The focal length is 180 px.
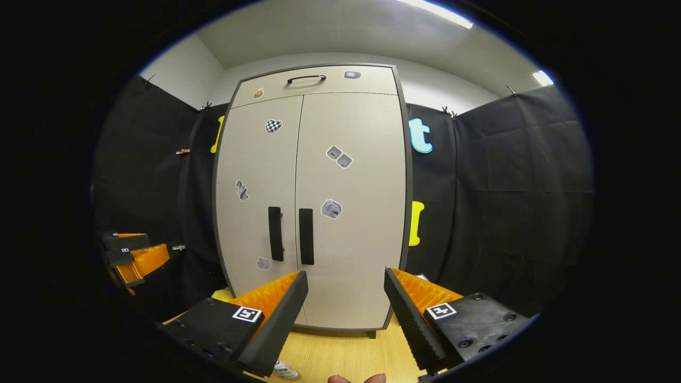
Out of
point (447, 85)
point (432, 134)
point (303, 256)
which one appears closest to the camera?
point (303, 256)

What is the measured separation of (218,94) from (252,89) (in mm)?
978

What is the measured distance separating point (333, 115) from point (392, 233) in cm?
34.1

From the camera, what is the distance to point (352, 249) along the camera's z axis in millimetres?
366

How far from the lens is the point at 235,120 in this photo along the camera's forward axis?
364 millimetres

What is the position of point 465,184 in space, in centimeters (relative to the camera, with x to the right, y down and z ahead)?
(85.4, -9.0, 95.2)

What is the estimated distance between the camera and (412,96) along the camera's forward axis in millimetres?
1045

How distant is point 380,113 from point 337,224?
12.47 inches

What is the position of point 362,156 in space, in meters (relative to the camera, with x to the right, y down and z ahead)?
(0.045, -0.099, 0.364)

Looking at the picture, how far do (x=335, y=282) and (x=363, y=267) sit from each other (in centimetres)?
8.1

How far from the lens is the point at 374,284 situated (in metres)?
0.37

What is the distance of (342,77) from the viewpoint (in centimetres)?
37.7

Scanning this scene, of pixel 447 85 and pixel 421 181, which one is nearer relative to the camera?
pixel 421 181

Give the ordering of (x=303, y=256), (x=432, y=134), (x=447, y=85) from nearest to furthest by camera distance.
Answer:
(x=303, y=256), (x=432, y=134), (x=447, y=85)

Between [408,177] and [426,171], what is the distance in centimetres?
78.3

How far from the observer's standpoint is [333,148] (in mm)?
362

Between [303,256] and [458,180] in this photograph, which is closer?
[303,256]

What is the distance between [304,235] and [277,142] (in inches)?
9.71

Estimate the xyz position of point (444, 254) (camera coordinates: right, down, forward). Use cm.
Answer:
(77.9, 50.0, 105.2)

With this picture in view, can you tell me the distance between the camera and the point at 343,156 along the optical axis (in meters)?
0.36

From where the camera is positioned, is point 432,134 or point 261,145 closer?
point 261,145

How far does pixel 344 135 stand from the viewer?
1.192 ft

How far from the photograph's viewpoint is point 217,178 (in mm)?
360
